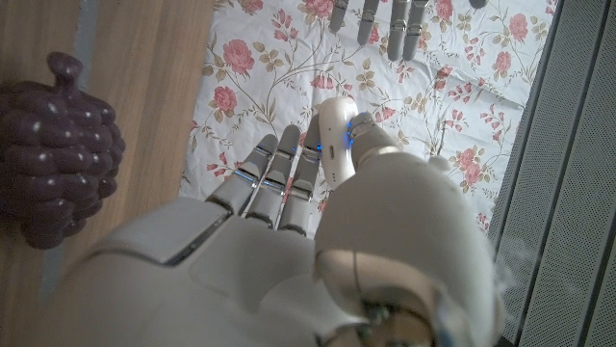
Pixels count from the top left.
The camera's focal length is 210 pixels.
* **the spot at (538,312) z-depth (centimeters):** 101.4
* **Euclidean the spot at (73,67)–the spot at (538,312) (centimeters):** 163.9
* **the spot at (158,93) observed depth (centimeters):** 31.1
* **deeper of the spot at (97,62) and the spot at (512,157):** spot at (512,157)
